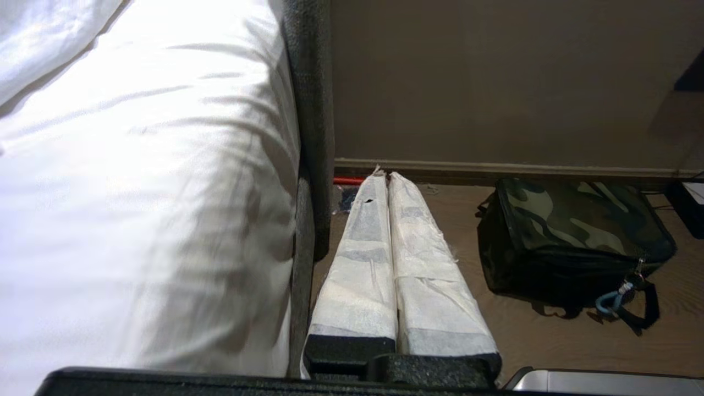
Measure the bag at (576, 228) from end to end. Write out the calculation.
True span ≈ 27.1 cm
Endpoints: (561, 306), (586, 183)
Span in pixels = sqrt((586 - 561)^2 + (306 - 183)^2) = 126 px
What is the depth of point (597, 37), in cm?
67.8
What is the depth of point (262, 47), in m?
0.379
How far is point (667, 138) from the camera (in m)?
0.861
